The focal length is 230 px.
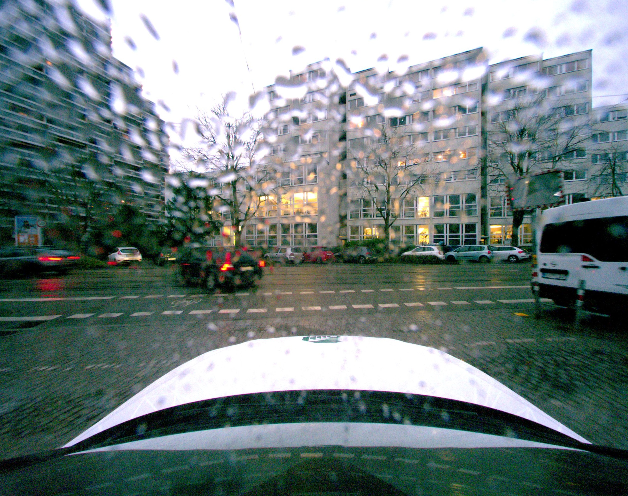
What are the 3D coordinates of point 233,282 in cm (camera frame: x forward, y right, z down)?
(785, -284, 120)

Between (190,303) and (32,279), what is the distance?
19.0 m

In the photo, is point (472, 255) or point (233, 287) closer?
point (233, 287)

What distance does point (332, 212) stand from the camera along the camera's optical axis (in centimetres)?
3206

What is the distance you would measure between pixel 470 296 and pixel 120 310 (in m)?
10.1

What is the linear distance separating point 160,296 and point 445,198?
32625mm

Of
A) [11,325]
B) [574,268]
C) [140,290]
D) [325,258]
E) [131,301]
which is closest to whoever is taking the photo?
[574,268]

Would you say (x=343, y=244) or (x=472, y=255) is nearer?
(x=472, y=255)

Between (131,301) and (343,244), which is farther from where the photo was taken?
(343,244)

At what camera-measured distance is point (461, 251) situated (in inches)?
846

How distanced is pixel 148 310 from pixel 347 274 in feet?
28.6

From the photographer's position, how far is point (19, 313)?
605cm

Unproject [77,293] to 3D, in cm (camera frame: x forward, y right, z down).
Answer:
(814, -833, 161)

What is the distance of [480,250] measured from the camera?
20479 mm

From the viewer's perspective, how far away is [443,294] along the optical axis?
750 cm

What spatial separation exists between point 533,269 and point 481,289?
2.76 m

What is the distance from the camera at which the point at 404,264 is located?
18.8m

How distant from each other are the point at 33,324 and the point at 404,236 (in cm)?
3786

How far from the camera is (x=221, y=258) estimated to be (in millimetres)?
7699

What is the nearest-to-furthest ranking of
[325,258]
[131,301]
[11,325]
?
[11,325]
[131,301]
[325,258]

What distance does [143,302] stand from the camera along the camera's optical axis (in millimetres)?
7034

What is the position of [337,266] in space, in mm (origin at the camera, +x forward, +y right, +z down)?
(17238, 1393, 1458)

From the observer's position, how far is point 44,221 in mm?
16957
